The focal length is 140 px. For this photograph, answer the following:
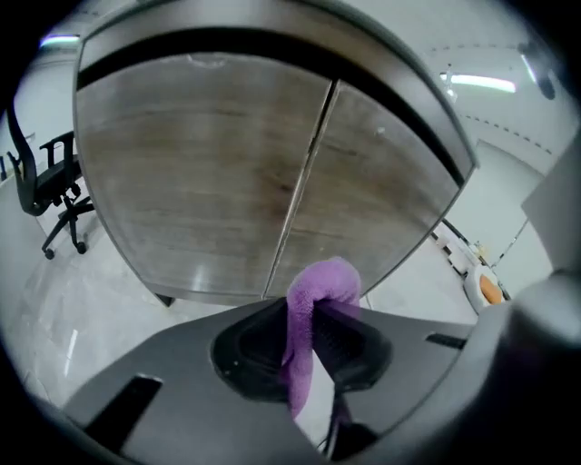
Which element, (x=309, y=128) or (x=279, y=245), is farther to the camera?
(x=279, y=245)

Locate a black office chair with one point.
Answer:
(45, 181)

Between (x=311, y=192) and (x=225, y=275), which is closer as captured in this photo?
(x=311, y=192)

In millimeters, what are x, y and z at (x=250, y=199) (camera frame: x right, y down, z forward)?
(-57, -44, 174)

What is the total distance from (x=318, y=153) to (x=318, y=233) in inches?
5.03

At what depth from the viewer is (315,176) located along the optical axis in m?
0.17

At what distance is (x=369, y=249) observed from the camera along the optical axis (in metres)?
0.28

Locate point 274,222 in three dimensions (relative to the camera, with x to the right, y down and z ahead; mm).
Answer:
(-28, -15, 205)

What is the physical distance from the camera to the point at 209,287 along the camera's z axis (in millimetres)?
306

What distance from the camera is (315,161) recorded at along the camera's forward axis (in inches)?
5.98

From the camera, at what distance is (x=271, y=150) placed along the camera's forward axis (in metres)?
0.14

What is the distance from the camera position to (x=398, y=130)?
0.13 metres

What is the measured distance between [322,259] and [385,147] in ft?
0.74

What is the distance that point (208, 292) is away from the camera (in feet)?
1.06

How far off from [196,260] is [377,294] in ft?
3.07

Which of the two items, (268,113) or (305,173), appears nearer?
(268,113)

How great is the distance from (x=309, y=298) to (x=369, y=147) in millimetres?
183

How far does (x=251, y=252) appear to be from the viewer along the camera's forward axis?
242mm
